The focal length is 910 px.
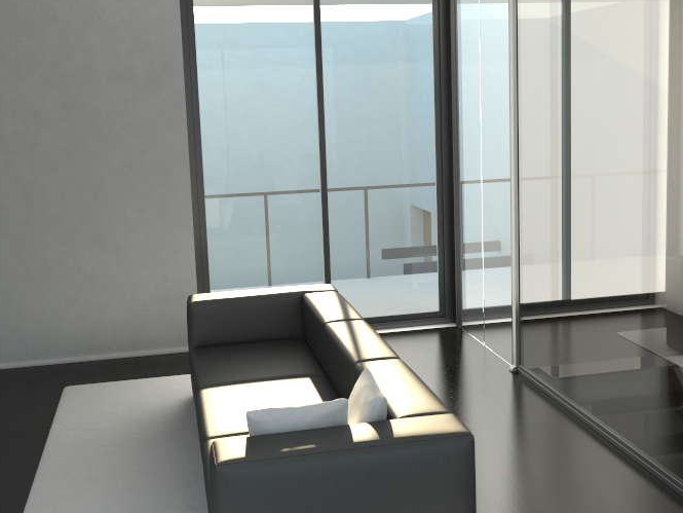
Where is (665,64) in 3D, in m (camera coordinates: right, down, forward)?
(1.43, -0.85, 3.97)

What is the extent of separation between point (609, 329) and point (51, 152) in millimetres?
3983

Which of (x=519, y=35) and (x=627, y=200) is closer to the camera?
(x=627, y=200)

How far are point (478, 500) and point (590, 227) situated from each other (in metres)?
1.58

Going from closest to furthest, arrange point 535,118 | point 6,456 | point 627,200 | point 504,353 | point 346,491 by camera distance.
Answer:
point 346,491
point 627,200
point 6,456
point 535,118
point 504,353

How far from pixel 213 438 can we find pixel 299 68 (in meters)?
3.49

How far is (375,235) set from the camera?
7110mm

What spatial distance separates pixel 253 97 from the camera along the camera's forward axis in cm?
673

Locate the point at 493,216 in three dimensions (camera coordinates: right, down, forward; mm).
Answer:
(1051, -277, 6258)

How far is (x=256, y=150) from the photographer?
6796 millimetres

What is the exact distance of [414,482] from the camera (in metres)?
3.17

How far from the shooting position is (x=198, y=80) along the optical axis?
663 centimetres

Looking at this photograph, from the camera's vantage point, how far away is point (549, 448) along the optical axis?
4726 millimetres

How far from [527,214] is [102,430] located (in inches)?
112

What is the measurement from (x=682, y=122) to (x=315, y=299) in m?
2.35

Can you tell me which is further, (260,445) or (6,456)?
(6,456)

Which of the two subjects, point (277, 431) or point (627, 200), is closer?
point (277, 431)

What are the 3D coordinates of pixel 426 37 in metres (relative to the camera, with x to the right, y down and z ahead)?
(0.66, -1.68, 6.93)

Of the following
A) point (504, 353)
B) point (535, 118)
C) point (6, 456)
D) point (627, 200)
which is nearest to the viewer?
point (627, 200)

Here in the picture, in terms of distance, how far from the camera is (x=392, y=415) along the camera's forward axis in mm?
3449

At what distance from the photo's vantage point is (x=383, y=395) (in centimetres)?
342

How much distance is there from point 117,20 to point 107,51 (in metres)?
0.23

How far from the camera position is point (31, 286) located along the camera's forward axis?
21.5 feet
